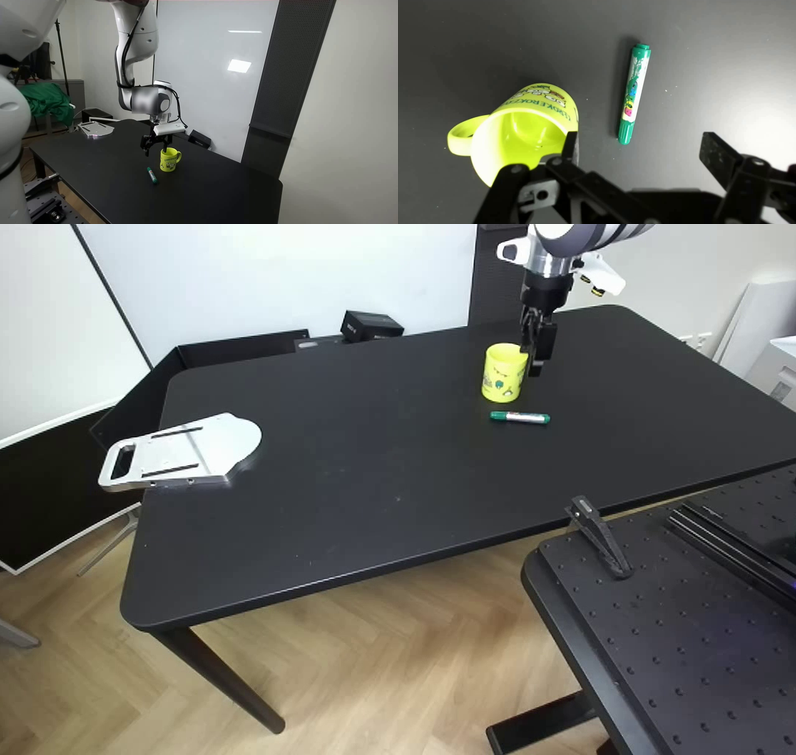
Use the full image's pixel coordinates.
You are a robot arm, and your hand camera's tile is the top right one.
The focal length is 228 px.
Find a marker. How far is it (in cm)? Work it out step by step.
Pixel: (634, 90)
Edge pixels: (622, 143), (642, 43)
Span in pixels = √((642 − 622)² + (143 − 43)²) = 102 px
Physical span ≈ 11.9 cm
Depth = focal length × physical span / span in pixels = 228 × 11.9 / 102 = 26.6 cm
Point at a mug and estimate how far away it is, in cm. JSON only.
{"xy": [538, 101], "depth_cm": 19.6}
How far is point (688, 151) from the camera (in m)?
0.305
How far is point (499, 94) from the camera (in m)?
0.268
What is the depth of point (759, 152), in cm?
31.0
